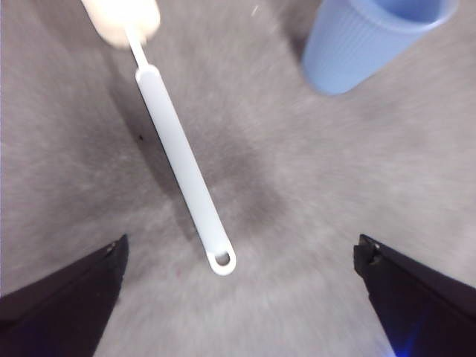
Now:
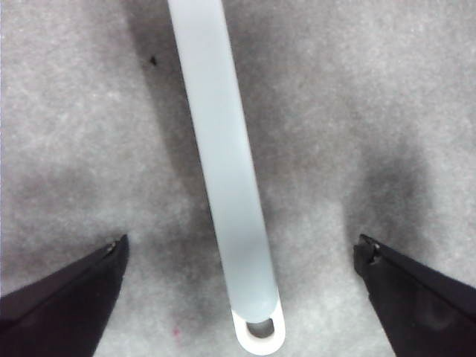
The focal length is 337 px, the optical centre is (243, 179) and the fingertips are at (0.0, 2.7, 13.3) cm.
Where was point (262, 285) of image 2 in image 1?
[219, 234]
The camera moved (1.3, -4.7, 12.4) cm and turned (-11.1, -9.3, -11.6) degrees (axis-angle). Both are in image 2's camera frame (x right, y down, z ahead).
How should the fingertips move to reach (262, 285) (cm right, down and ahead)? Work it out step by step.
Match in image 1: (219, 234)
Lens distortion: small
With the camera's turn undone = (219, 234) rotated by (11.1, 9.3, 11.6) degrees = (270, 168)
Disparity in y = 168 - 285 = -117 px
Pixels from centre = 168 - 179 = -11 px
Depth = (focal length * move down - pixels from centre * move ahead) / disparity = (337 * (-4.7) - (-11) * 12.4) / (-117) = (-1583.9 - (-136.4)) / (-117) = -1447.5 / (-117) = 12.4 cm
Right of the camera = (x - centre x) * depth / focal length = (262 - 243) * 12.4 / 337 = 0.7 cm
Down from the camera = (y - centre y) * depth / focal length = (285 - 179) * 12.4 / 337 = 3.9 cm
From the fingertips = (right, down, depth) - fingertips = (0.7, 3.9, 12.4) - (0.0, 2.7, 13.3) = (0.7, 1.2, -0.9) cm
If I closed now, would that point be between the fingertips? yes
